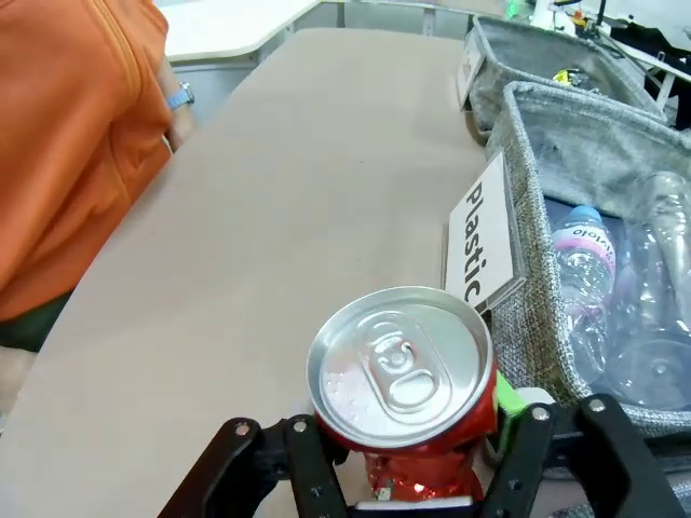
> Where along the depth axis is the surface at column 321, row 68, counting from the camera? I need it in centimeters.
53.4 cm
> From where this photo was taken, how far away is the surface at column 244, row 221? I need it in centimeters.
31.8 cm
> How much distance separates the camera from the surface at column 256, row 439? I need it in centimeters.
9.8 cm
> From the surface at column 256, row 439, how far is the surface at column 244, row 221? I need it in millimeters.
243 mm
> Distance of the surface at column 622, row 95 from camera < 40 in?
Yes
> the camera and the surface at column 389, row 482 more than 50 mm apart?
Yes
